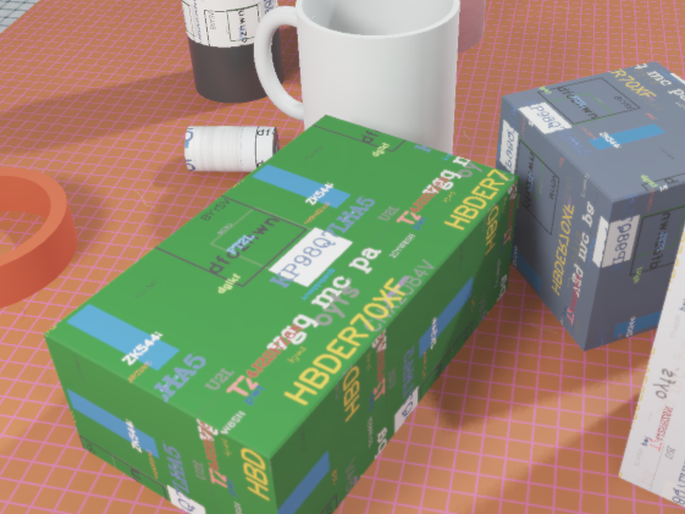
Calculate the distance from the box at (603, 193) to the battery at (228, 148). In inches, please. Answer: 8.9
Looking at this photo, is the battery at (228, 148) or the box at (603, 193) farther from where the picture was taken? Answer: battery
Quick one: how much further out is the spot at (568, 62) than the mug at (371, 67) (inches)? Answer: 6.8
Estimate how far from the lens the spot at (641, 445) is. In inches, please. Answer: 12.7
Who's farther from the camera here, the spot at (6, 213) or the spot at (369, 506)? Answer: spot at (6, 213)
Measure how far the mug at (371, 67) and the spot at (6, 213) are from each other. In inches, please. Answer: 8.7
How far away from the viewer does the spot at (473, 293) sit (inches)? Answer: 15.1
